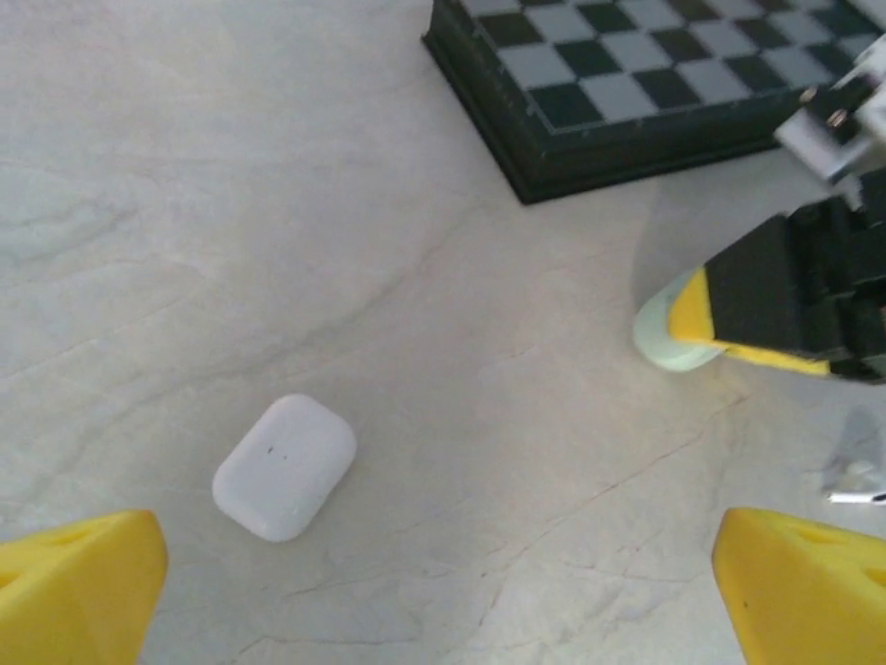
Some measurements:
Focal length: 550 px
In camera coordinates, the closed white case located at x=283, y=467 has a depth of 8.9 inches.
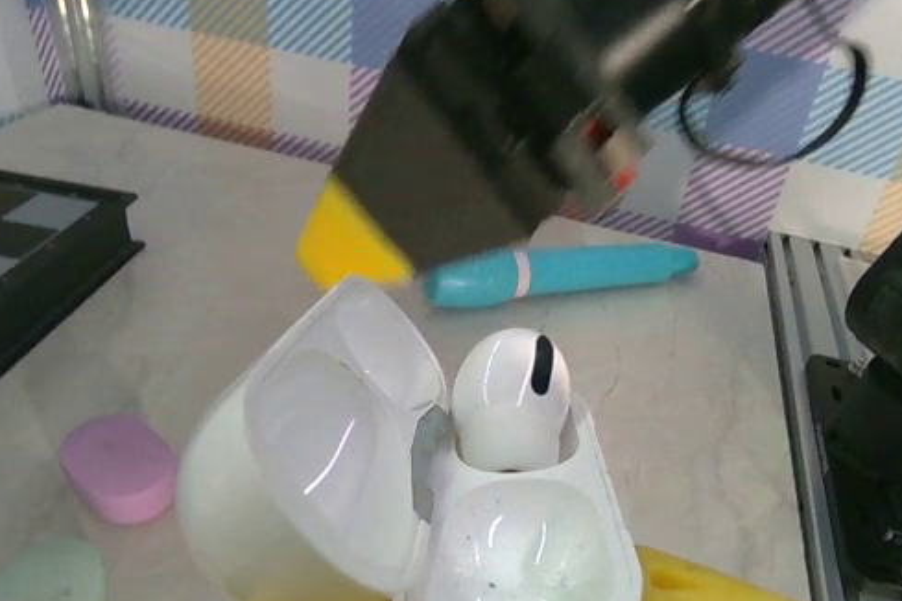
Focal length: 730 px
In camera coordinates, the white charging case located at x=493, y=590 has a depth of 2.2 inches.
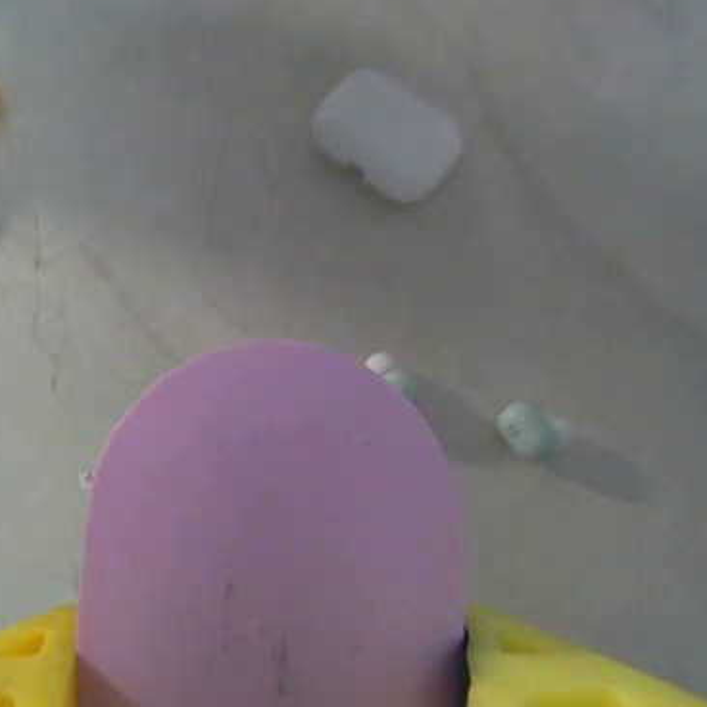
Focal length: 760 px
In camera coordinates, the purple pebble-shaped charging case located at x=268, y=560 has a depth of 3.0 inches.
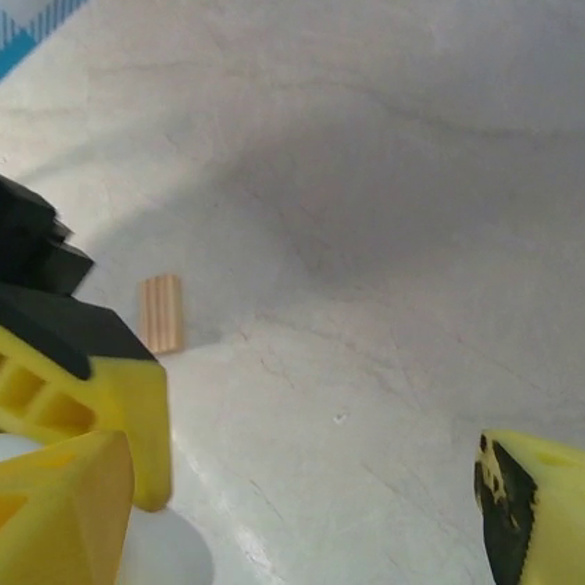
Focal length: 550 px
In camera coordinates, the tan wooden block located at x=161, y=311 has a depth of 16.1 inches.
